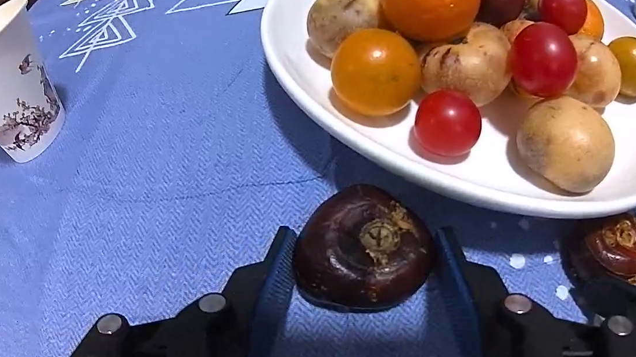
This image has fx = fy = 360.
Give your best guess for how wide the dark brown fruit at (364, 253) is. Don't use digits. four centimetres
